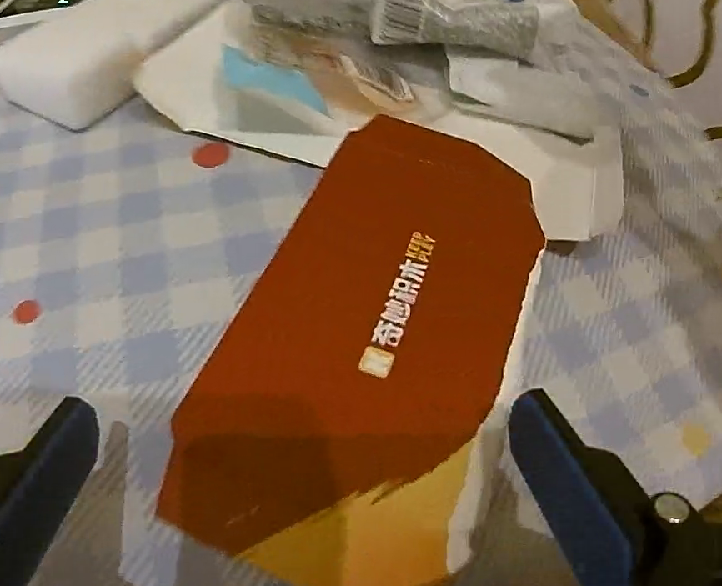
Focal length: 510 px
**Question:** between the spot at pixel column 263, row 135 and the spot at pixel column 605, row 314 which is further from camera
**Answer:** spot at pixel column 263, row 135

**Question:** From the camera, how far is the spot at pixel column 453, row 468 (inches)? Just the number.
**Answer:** 4.8

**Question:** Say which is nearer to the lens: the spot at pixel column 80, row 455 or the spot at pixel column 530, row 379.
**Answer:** spot at pixel column 80, row 455

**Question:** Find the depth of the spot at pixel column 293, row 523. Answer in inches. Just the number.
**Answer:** 4.4

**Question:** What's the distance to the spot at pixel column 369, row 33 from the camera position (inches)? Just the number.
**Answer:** 10.2

